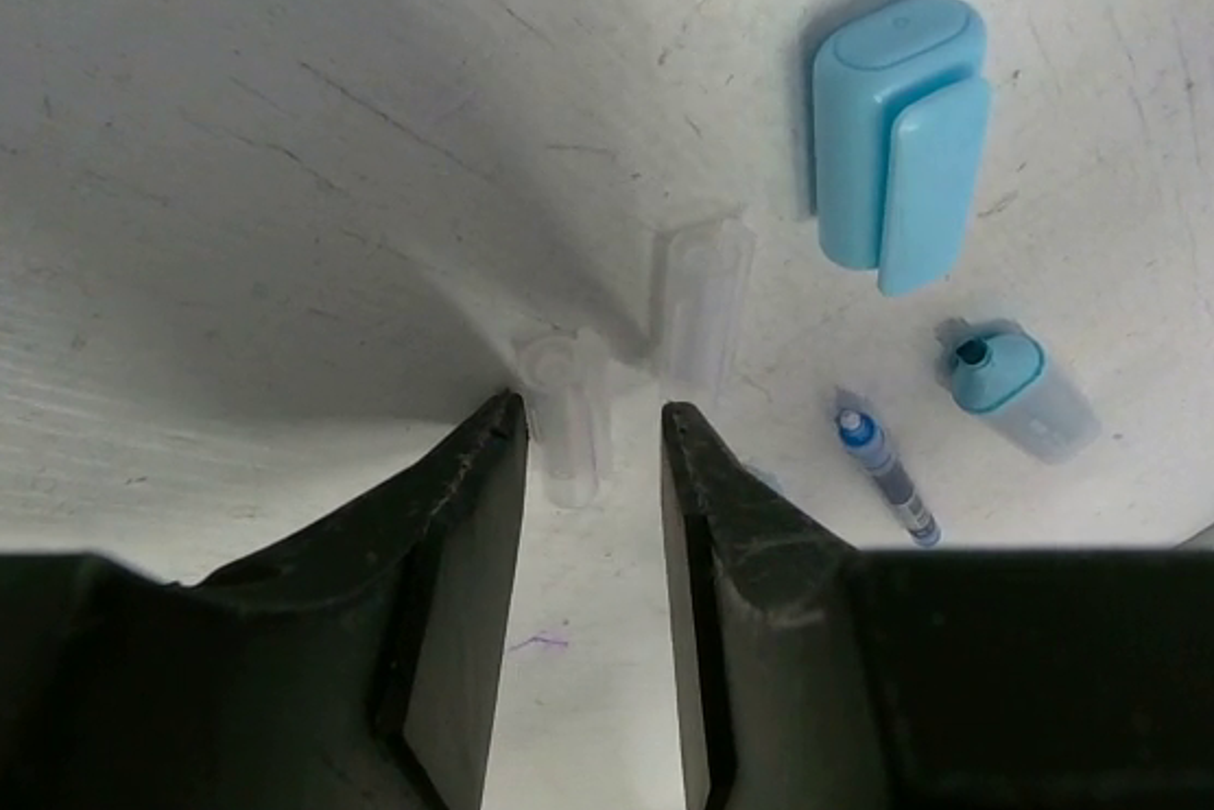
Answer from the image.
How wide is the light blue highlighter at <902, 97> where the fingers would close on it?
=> about 2.3 cm
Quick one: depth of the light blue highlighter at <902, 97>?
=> about 10.9 cm
